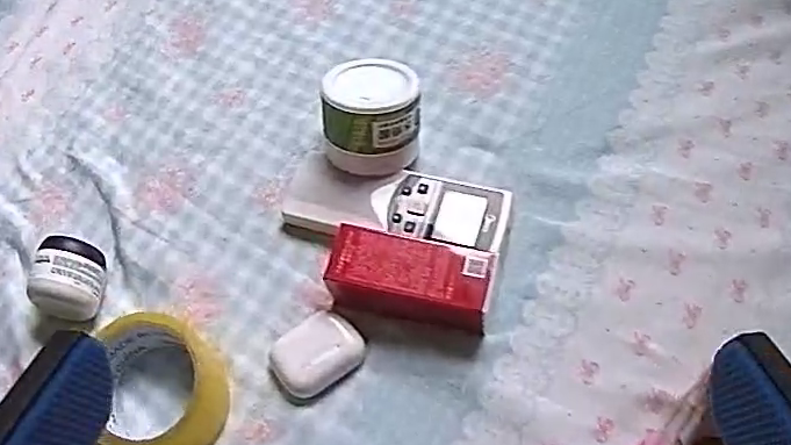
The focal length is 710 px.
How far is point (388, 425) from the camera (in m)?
0.414
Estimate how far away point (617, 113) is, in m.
0.521
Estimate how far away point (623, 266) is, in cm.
45.4
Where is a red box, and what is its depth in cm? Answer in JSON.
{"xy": [381, 273], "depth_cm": 43.3}
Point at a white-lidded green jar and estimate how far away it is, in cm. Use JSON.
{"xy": [368, 100], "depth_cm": 47.5}
